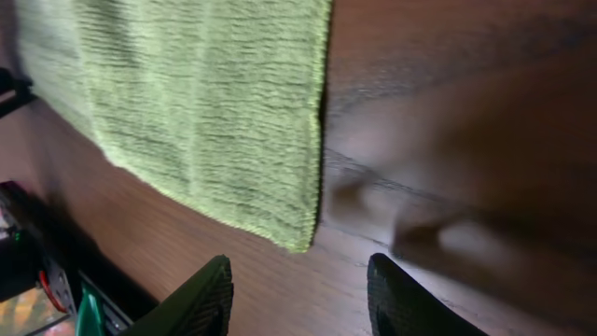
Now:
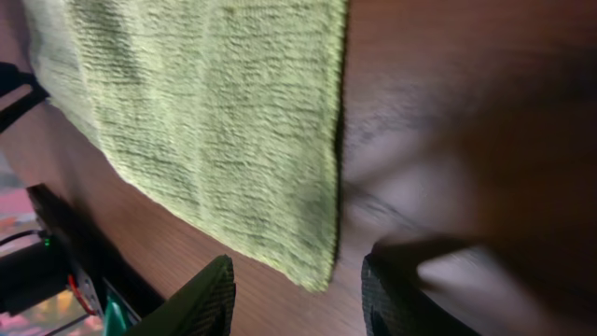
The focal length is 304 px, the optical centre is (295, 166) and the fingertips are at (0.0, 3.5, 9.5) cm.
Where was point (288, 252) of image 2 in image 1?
[274, 217]
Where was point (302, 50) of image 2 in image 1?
[294, 32]
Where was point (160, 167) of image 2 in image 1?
[152, 147]
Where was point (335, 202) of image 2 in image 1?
[318, 166]
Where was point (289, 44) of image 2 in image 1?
[283, 26]
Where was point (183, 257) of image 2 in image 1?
[167, 241]
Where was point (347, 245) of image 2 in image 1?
[328, 206]
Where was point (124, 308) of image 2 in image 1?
[101, 300]
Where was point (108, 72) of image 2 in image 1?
[106, 55]
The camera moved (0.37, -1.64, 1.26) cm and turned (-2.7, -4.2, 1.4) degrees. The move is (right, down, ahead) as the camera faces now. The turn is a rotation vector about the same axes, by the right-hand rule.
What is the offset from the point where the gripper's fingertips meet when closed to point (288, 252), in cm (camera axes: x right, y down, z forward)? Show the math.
Same point in image 1: (274, 217)
Lens distortion: small
Without the rotation = (274, 217) rotated by (2.7, 4.2, -1.4) degrees = (297, 202)
Disparity in y = 202 - 252 = -50 px
Pixels from centre = 202 - 166 = 36 px
Depth = (focal length * move down - pixels from centre * move ahead) / disparity = (304 * (-1.64) - 36 * 1.26) / (-50) = (-498.56 - 45.36) / (-50) = -543.92 / (-50) = 10.9 cm
Right of the camera = (x - centre x) * depth / focal length = (288 - 295) * 10.9 / 304 = -0.3 cm
Down from the camera = (y - centre y) * depth / focal length = (252 - 166) * 10.9 / 304 = 3.1 cm
From the fingertips = (right, down, depth) - fingertips = (-0.3, 3.1, 10.9) - (0.0, 3.5, 9.5) = (-0.3, -0.4, 1.4) cm
Would closing now pinch that exact spot? maybe
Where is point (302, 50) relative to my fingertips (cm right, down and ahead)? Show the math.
Same point in image 1: (294, 32)
Lens distortion: small
Without the rotation = (294, 32) rotated by (2.7, 4.2, -1.4) degrees = (313, 14)
Disparity in y = 14 - 50 = -36 px
Pixels from centre = 14 - 166 = -152 px
Depth = (focal length * move down - pixels from centre * move ahead) / disparity = (304 * (-1.64) - (-152) * 1.26) / (-36) = (-498.56 - (-191.52)) / (-36) = -307.04 / (-36) = 8.5 cm
Right of the camera = (x - centre x) * depth / focal length = (302 - 295) * 8.5 / 304 = 0.2 cm
Down from the camera = (y - centre y) * depth / focal length = (50 - 166) * 8.5 / 304 = -3.2 cm
From the fingertips = (right, down, depth) - fingertips = (0.2, -3.2, 8.5) - (0.0, 3.5, 9.5) = (0.2, -6.7, -1.0) cm
Would closing now pinch that exact spot? no
